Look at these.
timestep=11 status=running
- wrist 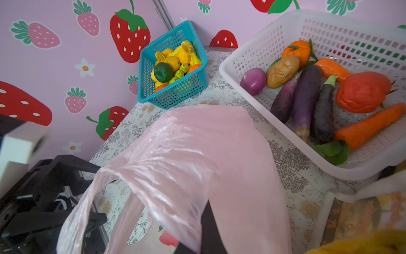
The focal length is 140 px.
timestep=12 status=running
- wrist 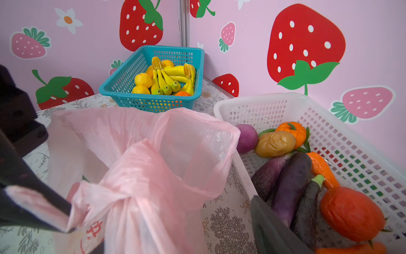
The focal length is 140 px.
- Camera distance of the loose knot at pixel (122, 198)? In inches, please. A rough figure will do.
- 3 inches
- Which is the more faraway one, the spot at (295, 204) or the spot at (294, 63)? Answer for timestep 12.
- the spot at (294, 63)
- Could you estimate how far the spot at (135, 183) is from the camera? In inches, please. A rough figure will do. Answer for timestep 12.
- 3 inches
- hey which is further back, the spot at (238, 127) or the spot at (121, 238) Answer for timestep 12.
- the spot at (238, 127)
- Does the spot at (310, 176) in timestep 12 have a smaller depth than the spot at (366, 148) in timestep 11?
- no
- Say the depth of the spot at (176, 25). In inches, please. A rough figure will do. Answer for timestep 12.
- 25 inches
